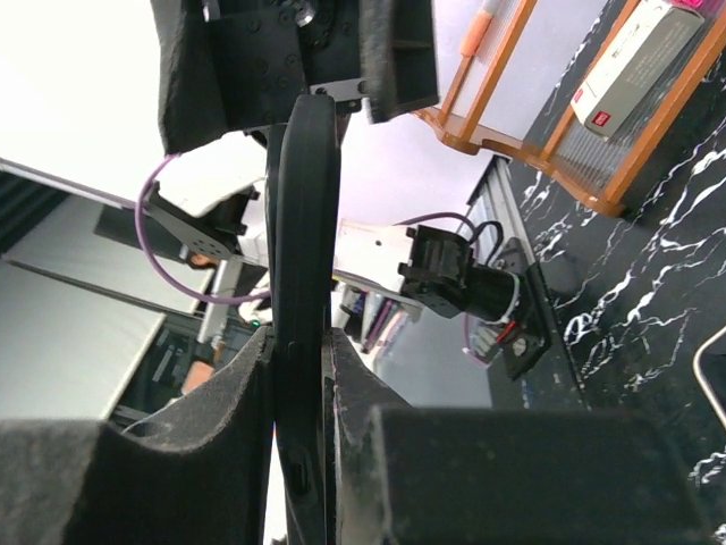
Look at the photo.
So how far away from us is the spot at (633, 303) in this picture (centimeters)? 41.3 centimeters
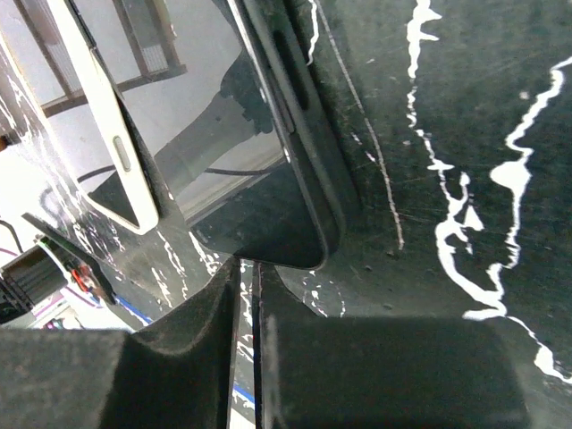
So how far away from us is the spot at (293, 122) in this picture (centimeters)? 10.1 centimeters
